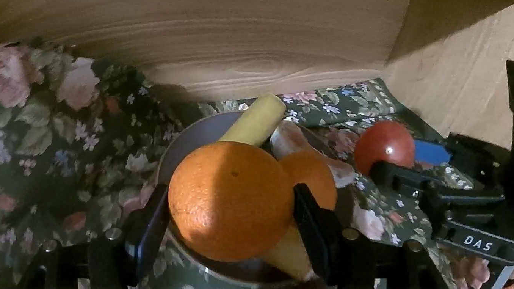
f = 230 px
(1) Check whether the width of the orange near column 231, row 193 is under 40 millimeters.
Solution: no
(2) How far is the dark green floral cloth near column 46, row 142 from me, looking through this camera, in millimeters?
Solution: about 137 millimeters
